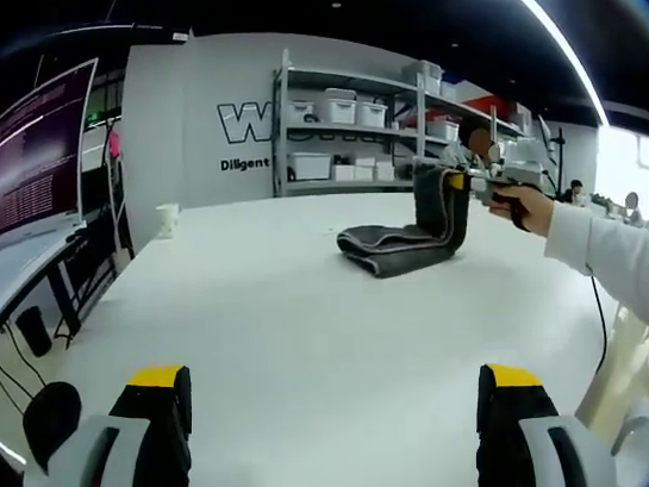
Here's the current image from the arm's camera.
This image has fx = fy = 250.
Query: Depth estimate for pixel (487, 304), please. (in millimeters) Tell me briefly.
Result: The camera sees pixel (487, 304) at a depth of 289mm.
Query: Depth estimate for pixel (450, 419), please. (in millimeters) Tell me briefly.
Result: The camera sees pixel (450, 419) at a depth of 140mm.
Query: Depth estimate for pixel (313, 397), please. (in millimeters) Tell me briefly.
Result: The camera sees pixel (313, 397) at a depth of 175mm.
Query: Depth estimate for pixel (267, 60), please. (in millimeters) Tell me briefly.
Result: The camera sees pixel (267, 60) at a depth of 2229mm.
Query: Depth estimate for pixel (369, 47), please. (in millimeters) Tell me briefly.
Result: The camera sees pixel (369, 47) at a depth of 2557mm.
